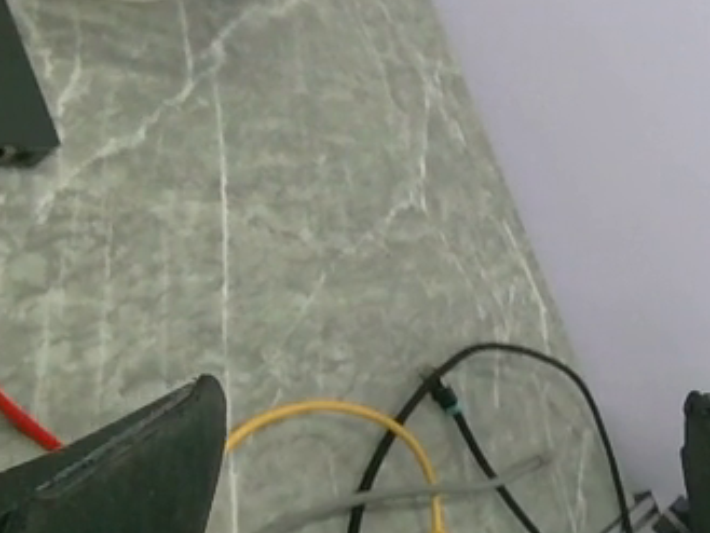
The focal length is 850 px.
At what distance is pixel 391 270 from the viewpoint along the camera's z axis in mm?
645

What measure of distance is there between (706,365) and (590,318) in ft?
0.418

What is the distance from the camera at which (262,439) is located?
48.0 cm

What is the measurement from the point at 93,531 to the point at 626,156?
30.88 inches

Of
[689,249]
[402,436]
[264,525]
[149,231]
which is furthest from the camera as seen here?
[689,249]

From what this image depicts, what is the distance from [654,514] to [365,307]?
0.426m

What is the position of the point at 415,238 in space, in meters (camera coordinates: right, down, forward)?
(0.050, -0.023, 0.692)

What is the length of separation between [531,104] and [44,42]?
52.7 centimetres

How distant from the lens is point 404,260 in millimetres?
668

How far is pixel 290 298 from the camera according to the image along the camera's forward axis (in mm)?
547

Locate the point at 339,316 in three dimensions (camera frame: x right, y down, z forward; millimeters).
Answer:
(-9, 34, 577)

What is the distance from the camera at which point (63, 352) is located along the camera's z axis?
0.414 meters

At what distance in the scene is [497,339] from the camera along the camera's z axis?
726 millimetres

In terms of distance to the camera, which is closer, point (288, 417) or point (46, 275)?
point (46, 275)

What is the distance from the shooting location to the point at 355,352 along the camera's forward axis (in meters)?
0.573

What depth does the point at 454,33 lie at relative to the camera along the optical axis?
3.070 feet

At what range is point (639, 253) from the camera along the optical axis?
2.661 ft

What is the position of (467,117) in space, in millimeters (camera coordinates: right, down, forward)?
(116, -153, 868)

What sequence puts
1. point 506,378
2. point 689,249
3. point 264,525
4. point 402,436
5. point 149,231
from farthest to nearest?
1. point 689,249
2. point 506,378
3. point 402,436
4. point 149,231
5. point 264,525

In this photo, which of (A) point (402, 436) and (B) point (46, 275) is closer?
(B) point (46, 275)

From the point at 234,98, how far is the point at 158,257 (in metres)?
0.155

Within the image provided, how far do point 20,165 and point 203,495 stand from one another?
1.113 ft

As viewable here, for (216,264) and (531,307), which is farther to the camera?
(531,307)
